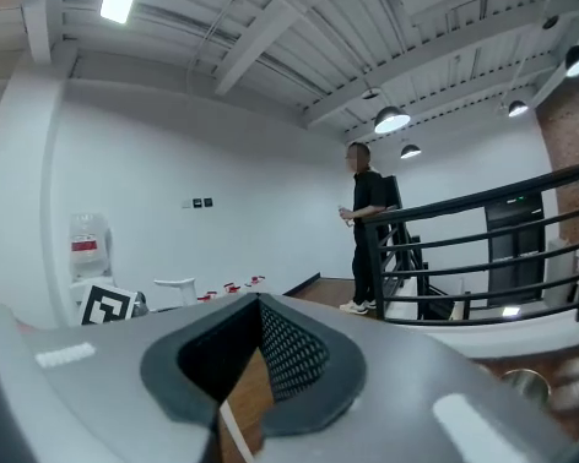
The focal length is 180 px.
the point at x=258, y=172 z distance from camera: 2.28 meters
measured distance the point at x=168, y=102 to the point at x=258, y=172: 1.36 meters
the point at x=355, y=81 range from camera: 2.35 meters
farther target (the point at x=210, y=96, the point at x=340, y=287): The point at x=340, y=287
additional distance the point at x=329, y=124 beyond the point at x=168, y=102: 2.50 meters
